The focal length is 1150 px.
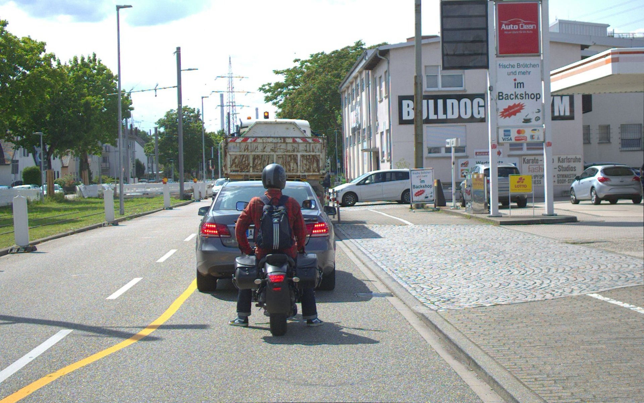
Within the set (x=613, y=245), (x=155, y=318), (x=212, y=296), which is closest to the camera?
(x=155, y=318)

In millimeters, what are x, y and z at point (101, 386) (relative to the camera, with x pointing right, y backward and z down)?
(-1611, -8483, 1381)

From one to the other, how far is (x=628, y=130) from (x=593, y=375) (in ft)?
198

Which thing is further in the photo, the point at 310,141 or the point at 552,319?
the point at 310,141

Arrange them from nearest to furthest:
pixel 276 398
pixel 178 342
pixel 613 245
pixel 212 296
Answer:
pixel 276 398 < pixel 178 342 < pixel 212 296 < pixel 613 245

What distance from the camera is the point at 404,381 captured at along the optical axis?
8681 mm

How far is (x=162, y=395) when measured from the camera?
820 cm

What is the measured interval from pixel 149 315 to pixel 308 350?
312 cm

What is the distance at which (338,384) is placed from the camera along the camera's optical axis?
871 cm

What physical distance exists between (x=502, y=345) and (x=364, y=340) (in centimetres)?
151

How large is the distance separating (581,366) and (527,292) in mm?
5488

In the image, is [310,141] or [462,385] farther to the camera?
[310,141]

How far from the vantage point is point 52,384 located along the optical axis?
28.2ft

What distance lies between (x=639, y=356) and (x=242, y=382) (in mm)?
3174

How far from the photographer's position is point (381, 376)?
8.88 m

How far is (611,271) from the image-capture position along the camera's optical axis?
16.2 meters

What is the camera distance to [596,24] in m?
78.9

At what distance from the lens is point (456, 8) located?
32.0 m

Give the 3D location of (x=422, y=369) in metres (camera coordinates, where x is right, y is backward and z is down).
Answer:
(0.82, -9.16, 1.36)

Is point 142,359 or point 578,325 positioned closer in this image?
point 142,359

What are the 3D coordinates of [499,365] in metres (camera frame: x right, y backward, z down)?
(1.41, -9.03, 1.31)

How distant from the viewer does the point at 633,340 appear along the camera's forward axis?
10100mm

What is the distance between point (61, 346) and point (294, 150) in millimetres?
17776
